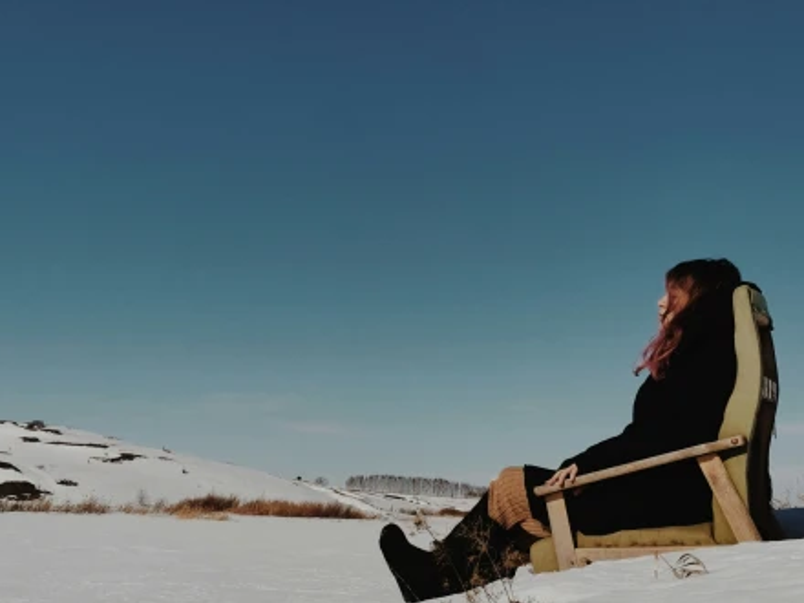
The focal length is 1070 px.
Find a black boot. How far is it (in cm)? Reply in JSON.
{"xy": [479, 550], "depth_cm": 326.1}
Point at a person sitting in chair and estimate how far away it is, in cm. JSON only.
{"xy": [622, 499], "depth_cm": 317.8}
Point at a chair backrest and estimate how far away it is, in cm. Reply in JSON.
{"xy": [751, 413], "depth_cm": 298.7}
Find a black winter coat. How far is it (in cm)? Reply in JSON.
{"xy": [666, 432], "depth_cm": 311.3}
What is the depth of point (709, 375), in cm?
311.5
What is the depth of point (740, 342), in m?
3.054
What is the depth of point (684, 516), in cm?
313.5
